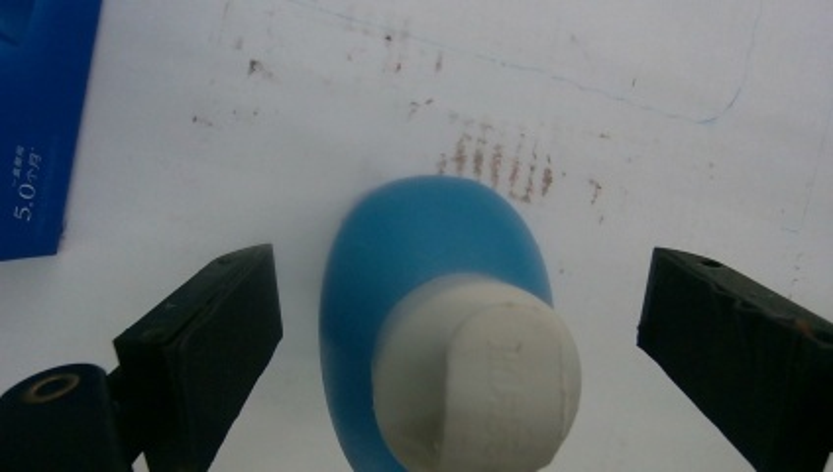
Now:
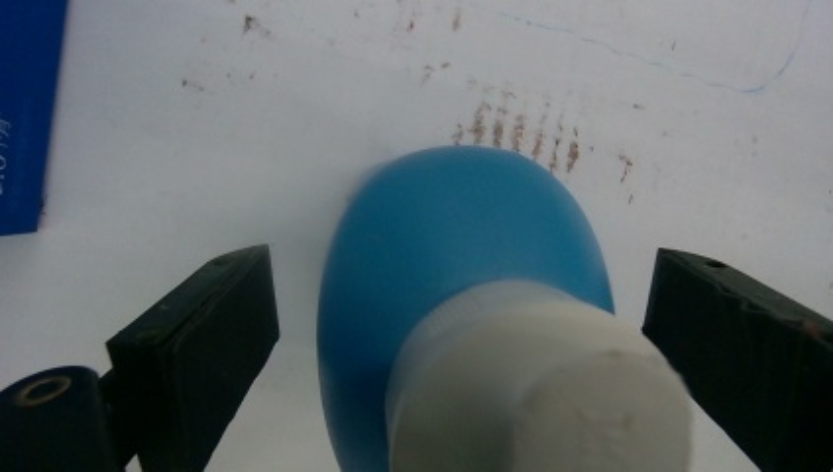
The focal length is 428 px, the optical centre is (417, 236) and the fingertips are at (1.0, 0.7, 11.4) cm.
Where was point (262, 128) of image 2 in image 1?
[264, 159]
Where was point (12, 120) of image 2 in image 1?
[42, 154]
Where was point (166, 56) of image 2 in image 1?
[178, 95]
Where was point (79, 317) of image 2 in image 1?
[92, 333]
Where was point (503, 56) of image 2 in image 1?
[481, 92]
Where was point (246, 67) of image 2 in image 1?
[250, 105]
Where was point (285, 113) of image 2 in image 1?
[286, 145]
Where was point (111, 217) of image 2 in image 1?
[125, 240]
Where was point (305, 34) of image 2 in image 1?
[304, 75]
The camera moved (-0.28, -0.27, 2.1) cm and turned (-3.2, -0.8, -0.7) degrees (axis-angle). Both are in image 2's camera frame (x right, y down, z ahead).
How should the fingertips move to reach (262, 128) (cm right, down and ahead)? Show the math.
Match in image 1: (264, 159)
Lens distortion: small
With the camera's turn undone = (264, 159) rotated by (3.2, 0.8, 0.7) degrees = (270, 133)
Parallax in x = 270 − 262 = 8 px, too small to triangulate
Estimated depth ≈ 21.3 cm
Right of the camera = (x − centre x) × depth / focal length = (262 − 417) × 21.3 / 428 = -7.7 cm
Down from the camera = (y − centre y) × depth / focal length = (128 − 236) × 21.3 / 428 = -5.4 cm
Offset = (right, down, depth) − fingertips = (-7.7, -5.4, 21.3) − (1.0, 0.7, 11.4) = (-8.7, -6.1, 9.9) cm
Between the fingers? no
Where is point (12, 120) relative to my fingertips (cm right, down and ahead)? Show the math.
Match in image 1: (42, 154)
Lens distortion: small
With the camera's turn undone = (42, 154) rotated by (3.2, 0.8, 0.7) degrees = (49, 126)
Parallax in x = 49 − 12 = 37 px
Pixels from centre = 49 − 417 = -368 px
Depth = (focal length × move right − pixels from centre × move ahead) / parallax = (428 × (-0.28) − (-368) × 2.1) / 37 = (-119.84 − (-772.8)) / 37 = 652.96 / 37 = 17.6 cm
Right of the camera = (x − centre x) × depth / focal length = (12 − 417) × 17.6 / 428 = -16.7 cm
Down from the camera = (y − centre y) × depth / focal length = (120 − 236) × 17.6 / 428 = -4.8 cm
Offset = (right, down, depth) − fingertips = (-16.7, -4.8, 17.6) − (1.0, 0.7, 11.4) = (-17.7, -5.5, 6.2) cm
Between the fingers? no
